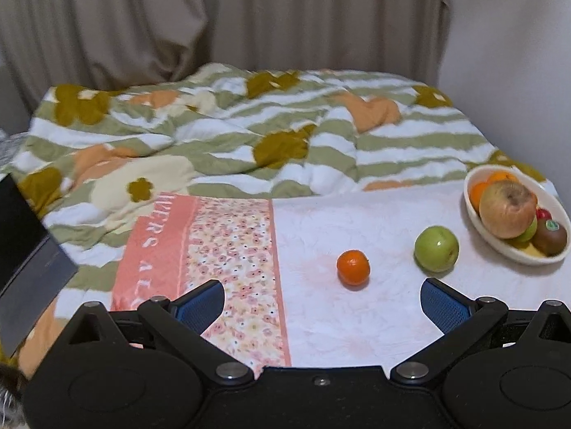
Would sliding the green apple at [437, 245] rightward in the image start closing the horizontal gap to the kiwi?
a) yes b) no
a)

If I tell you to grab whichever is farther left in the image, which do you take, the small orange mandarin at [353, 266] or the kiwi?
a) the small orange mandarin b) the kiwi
a)

